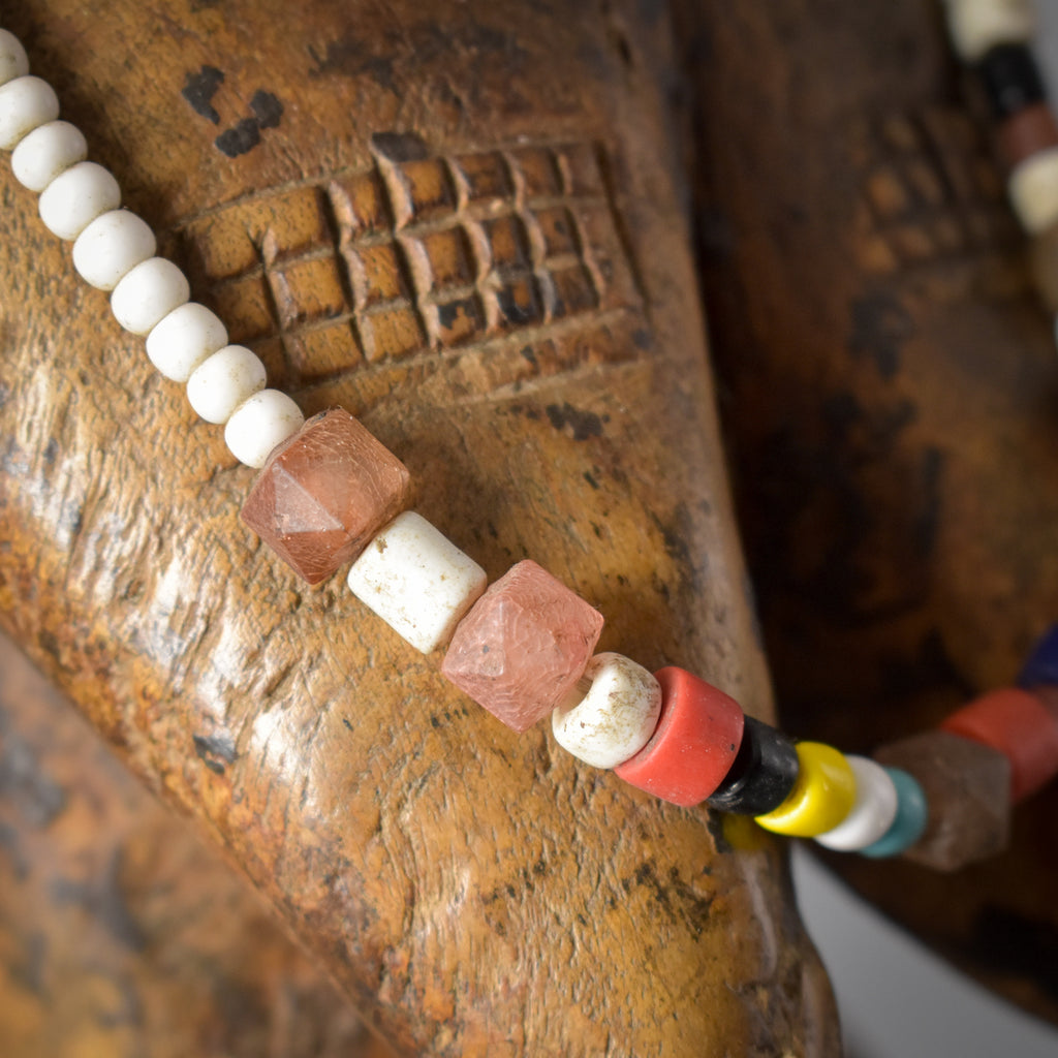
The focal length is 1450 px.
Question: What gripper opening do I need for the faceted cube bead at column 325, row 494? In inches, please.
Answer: 0.4in

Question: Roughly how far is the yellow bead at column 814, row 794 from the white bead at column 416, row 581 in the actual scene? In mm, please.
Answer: 33mm

